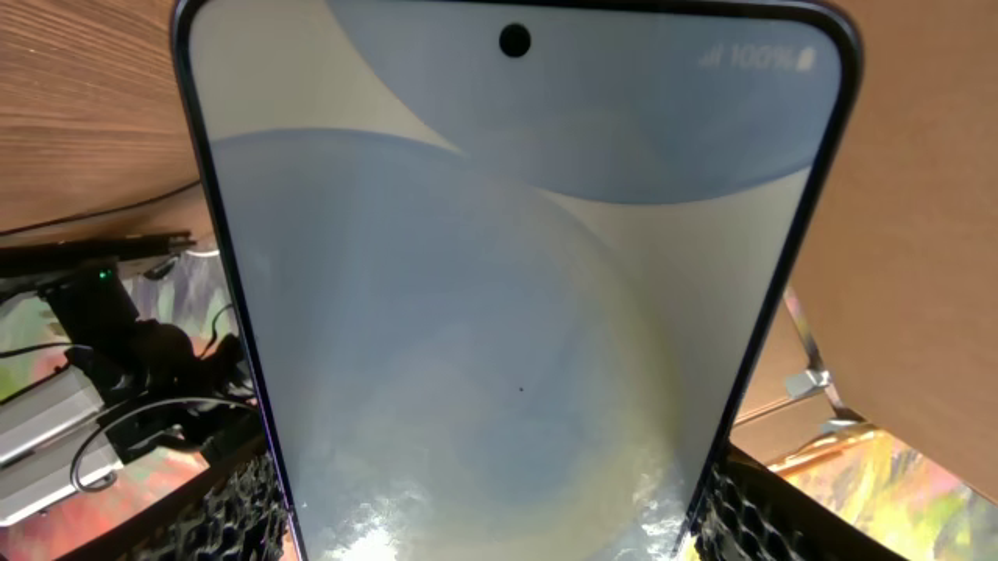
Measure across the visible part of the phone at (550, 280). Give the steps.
Physical size ≈ 8.0 cm
Edges: (230, 280), (785, 280)
Size in the image = 785 - 230 = 555 px
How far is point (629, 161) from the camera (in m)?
0.064
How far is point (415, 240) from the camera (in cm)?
7.0
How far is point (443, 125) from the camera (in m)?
0.063
